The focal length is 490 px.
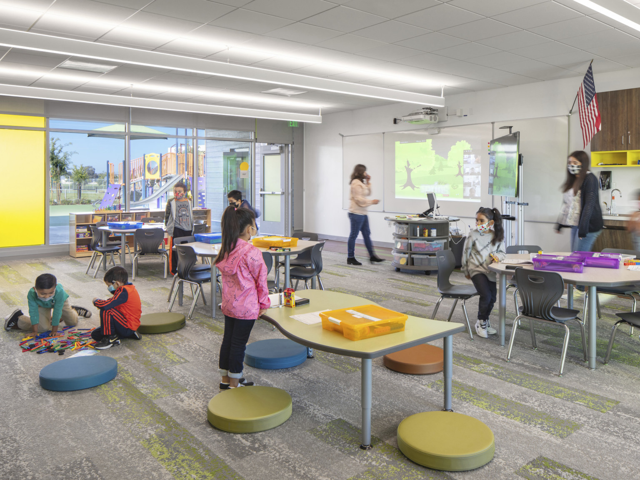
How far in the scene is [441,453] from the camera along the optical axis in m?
2.65

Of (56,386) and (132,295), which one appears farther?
(132,295)

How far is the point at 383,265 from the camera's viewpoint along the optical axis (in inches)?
368

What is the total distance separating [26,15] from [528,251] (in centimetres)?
619

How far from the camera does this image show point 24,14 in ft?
17.1

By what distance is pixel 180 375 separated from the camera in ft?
13.4

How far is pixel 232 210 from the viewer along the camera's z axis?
354 centimetres

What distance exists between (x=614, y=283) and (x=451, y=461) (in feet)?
7.77

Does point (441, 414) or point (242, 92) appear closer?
point (441, 414)

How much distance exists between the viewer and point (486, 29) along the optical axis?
573 centimetres

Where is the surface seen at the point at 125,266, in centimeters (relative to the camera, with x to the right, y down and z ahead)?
(-350, 47, 891)

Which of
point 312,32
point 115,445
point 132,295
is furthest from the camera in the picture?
point 312,32

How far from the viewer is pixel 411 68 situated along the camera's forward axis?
25.3 ft

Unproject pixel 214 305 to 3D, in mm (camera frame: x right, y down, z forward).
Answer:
(-1236, 768, 5785)

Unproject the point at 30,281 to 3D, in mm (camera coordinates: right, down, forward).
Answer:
(-4569, 654, 7797)

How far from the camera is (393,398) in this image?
3.61 meters

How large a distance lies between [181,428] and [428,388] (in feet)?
6.00

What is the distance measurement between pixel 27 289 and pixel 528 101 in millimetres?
8902

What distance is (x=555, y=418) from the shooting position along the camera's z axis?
3311 mm

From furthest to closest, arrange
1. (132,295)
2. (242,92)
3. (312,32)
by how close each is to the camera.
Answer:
(242,92), (312,32), (132,295)

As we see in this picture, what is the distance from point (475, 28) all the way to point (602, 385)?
4.05 metres

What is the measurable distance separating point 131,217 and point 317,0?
7.76m

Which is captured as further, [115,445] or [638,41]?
[638,41]
